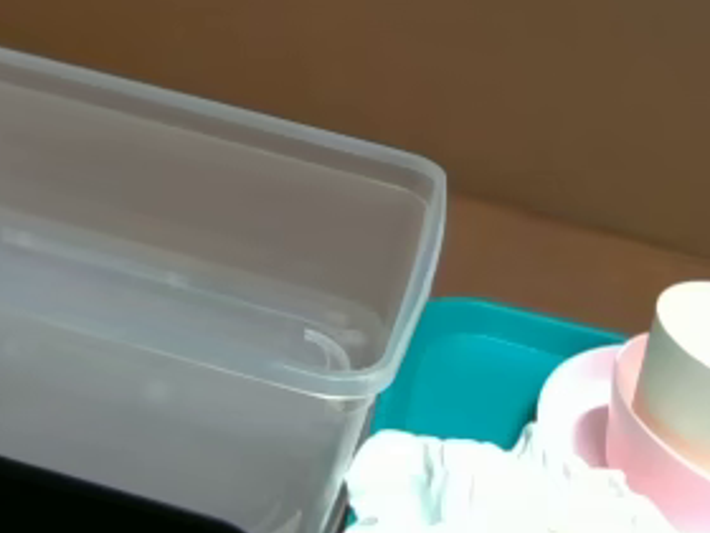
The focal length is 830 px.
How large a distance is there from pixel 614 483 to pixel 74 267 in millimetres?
291

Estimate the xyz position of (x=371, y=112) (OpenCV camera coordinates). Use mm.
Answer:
(12, -115, 618)

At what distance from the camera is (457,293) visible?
497 mm

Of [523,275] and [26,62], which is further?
[523,275]

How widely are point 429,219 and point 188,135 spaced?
13.3 centimetres

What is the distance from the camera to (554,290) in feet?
1.711

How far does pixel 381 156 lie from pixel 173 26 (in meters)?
0.315

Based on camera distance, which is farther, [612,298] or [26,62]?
[612,298]

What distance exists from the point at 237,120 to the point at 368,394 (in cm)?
19.6

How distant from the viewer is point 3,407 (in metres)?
0.288

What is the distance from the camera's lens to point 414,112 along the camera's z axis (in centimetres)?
60.9

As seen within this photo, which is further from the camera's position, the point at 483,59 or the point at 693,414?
the point at 483,59

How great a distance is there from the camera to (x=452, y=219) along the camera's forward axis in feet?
1.913

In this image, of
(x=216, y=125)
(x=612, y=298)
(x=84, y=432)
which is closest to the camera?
(x=84, y=432)

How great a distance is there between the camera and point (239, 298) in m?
0.435

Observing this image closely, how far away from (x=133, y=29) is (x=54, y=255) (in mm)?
257

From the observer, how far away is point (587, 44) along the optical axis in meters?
0.557

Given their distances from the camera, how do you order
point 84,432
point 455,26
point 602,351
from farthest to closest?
point 455,26 → point 602,351 → point 84,432

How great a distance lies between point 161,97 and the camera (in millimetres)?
397

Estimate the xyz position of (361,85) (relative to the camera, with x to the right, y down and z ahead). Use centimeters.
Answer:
(0.5, -13.4, 60.9)

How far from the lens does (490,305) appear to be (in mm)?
453

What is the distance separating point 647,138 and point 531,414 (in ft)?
0.875

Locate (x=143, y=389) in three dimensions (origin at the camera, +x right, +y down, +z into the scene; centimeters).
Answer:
(-6.7, 3.9, 26.2)
